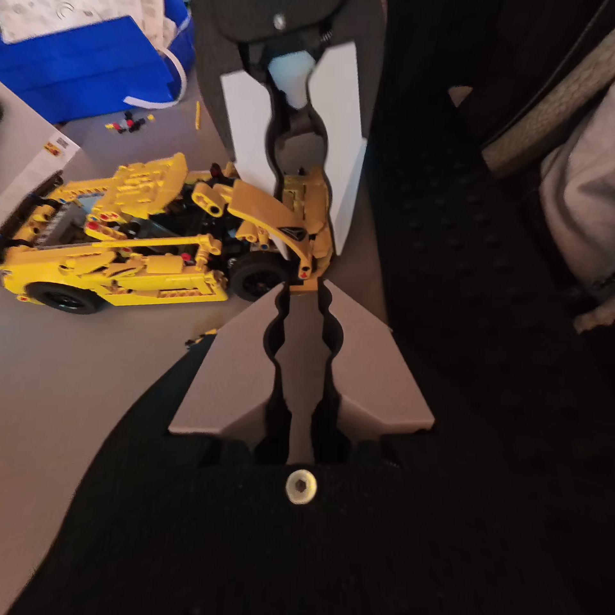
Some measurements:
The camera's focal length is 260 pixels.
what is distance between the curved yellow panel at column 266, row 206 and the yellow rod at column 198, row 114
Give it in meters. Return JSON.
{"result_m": 0.358}
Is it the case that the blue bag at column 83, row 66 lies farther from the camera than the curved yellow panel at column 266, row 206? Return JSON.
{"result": true}
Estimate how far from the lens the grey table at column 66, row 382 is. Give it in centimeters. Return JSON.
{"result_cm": 19.5}
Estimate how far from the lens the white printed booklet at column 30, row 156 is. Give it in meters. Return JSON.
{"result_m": 0.340}
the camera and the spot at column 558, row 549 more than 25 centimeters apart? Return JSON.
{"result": false}
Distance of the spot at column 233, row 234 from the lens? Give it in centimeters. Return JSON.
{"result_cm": 18.3}
